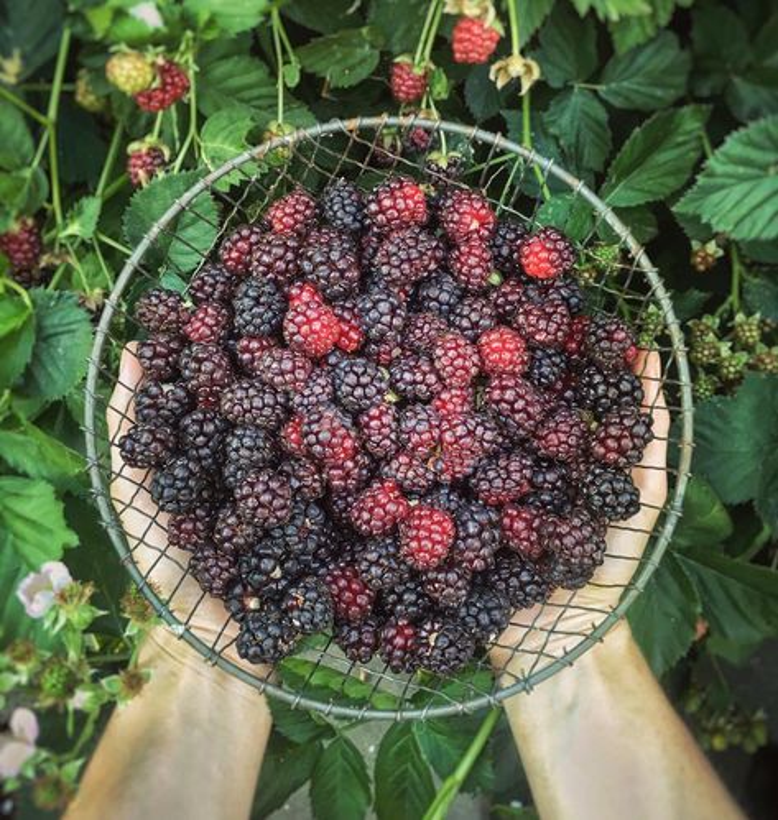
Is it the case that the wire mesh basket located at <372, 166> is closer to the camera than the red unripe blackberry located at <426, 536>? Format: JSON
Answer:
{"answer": false}
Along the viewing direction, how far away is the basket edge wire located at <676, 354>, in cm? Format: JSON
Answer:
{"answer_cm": 57.9}
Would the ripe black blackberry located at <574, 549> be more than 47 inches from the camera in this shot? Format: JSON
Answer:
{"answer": false}
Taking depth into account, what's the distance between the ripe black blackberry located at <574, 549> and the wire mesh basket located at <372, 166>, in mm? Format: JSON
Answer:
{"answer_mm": 203}
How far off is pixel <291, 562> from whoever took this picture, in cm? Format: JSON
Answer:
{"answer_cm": 56.7}
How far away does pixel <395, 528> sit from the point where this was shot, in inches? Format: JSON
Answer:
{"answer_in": 22.2}
